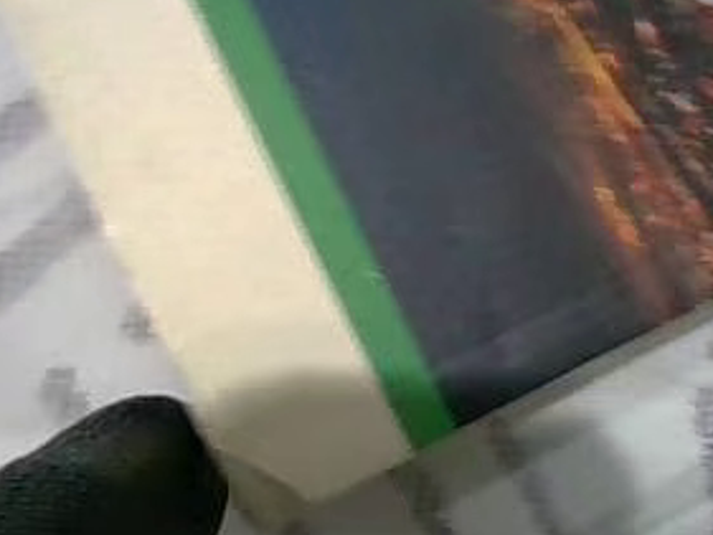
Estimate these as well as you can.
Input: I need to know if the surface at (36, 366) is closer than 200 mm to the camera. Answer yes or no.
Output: yes
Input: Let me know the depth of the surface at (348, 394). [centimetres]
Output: 9.9 cm
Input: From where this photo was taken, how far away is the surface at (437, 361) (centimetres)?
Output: 9.8 cm
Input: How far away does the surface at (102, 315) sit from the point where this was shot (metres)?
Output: 0.106 m
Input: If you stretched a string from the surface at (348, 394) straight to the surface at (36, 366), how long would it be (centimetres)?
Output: 3.2 cm
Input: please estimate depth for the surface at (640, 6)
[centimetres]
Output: 9.9 cm
